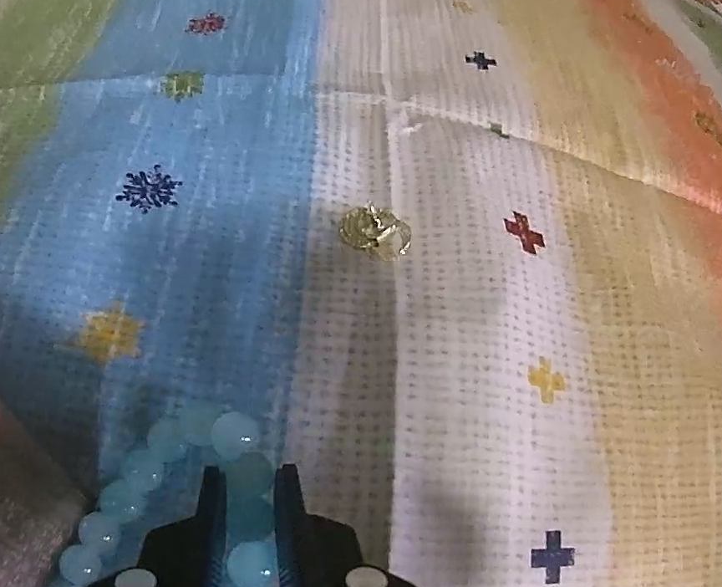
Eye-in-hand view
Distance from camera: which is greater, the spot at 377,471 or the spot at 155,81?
spot at 155,81
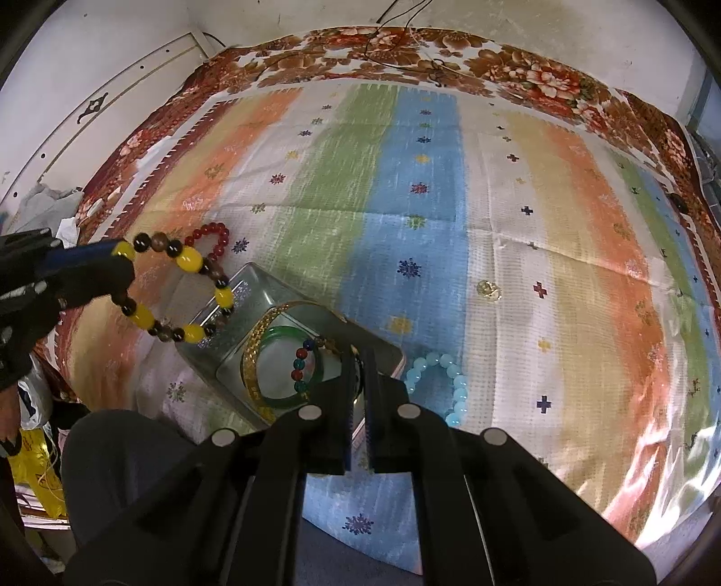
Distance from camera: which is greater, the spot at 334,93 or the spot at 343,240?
spot at 334,93
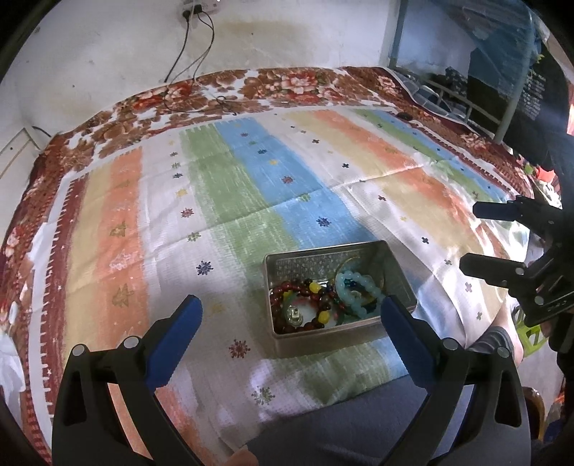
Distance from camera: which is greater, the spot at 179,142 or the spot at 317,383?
spot at 179,142
